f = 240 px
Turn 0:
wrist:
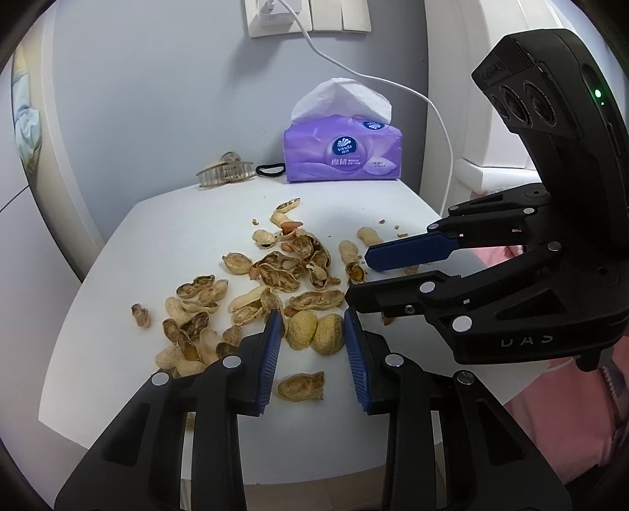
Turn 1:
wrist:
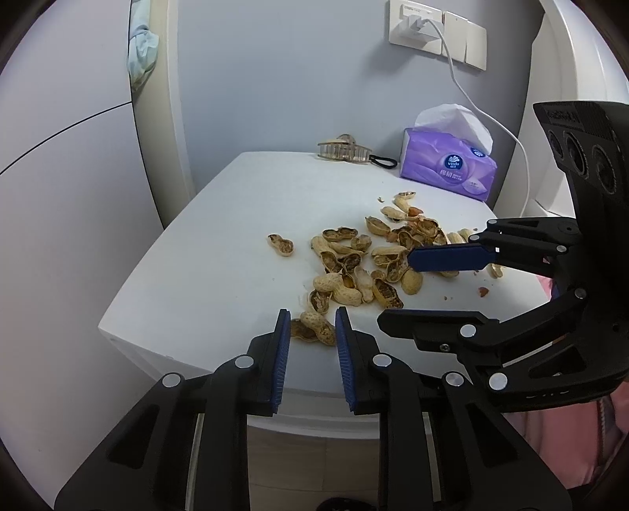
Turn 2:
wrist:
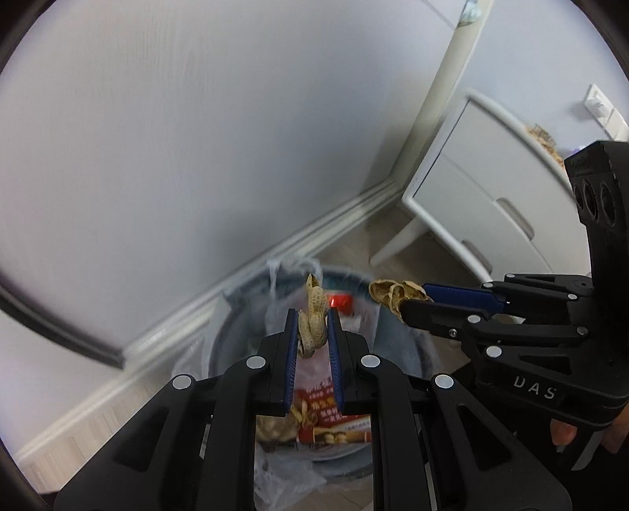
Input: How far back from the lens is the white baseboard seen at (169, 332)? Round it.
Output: 40 cm
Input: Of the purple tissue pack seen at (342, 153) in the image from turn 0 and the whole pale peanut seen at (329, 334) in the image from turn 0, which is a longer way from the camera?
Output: The purple tissue pack
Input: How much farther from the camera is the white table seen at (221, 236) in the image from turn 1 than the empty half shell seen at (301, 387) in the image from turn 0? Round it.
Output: 9 cm
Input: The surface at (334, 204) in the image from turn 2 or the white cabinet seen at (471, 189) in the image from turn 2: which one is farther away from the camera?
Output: The surface at (334, 204) in the image from turn 2
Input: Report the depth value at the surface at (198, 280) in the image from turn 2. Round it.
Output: 41 cm
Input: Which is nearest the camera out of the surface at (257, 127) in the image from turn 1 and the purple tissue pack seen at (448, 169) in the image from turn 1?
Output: The purple tissue pack seen at (448, 169) in the image from turn 1
